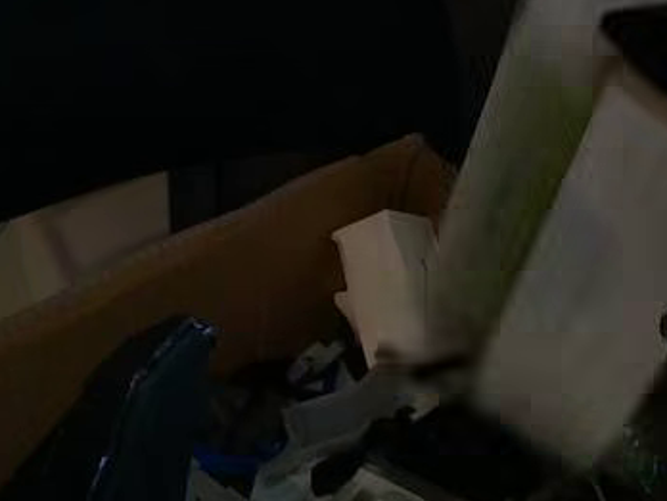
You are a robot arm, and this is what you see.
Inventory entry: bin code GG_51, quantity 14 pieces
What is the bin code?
GG_51
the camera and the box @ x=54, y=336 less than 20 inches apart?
yes
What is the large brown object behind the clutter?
an open cardboard box
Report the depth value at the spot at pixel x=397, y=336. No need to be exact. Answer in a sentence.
The estimated depth of the spot at pixel x=397, y=336 from the camera is 18 inches.
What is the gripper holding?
nothing clearly visible
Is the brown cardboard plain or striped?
plain
